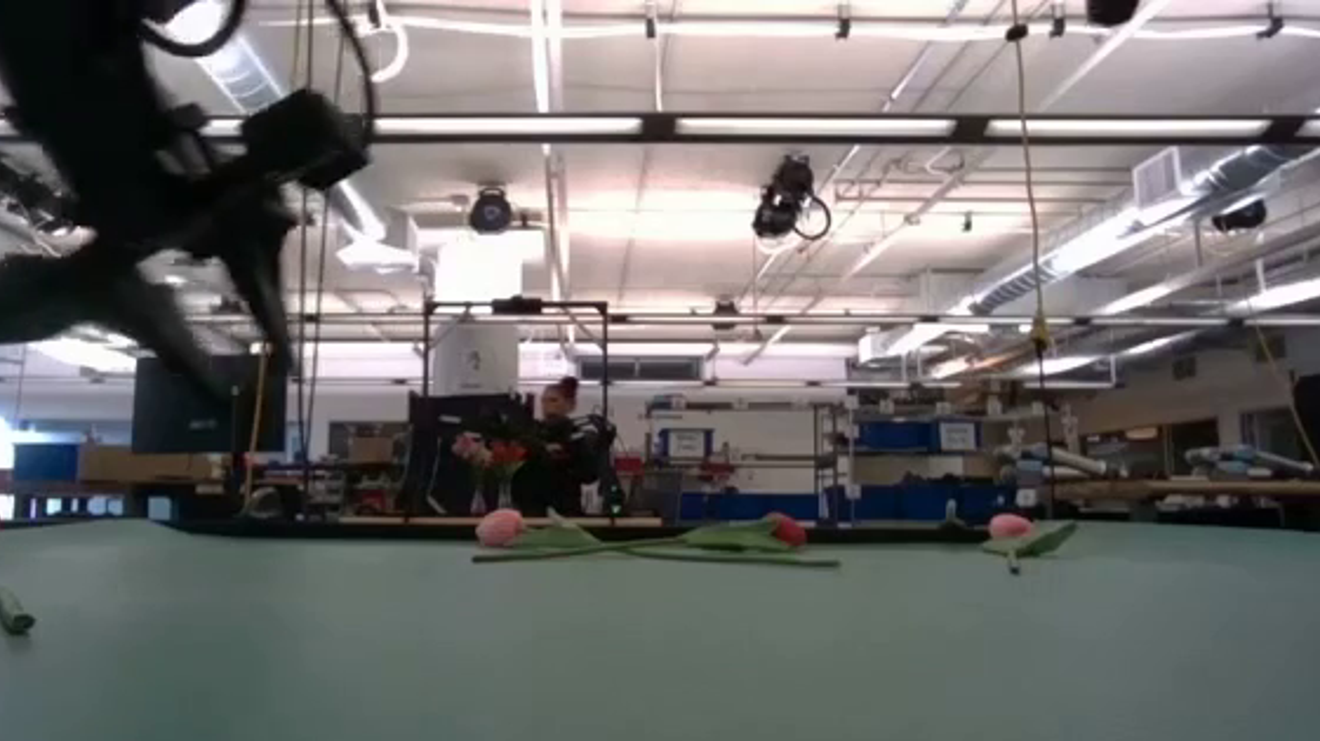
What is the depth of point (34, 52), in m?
0.307
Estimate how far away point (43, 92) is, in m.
0.309
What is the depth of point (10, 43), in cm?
30.7
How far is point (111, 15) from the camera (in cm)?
32.7
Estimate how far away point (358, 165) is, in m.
0.366
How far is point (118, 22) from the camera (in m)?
0.330
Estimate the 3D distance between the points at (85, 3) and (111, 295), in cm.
12.0
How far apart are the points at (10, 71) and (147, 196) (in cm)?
6.5
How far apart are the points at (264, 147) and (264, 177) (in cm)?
2.5
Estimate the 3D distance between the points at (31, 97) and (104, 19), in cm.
4.5
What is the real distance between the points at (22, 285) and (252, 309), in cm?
9.2
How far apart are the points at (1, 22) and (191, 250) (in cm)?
12.8
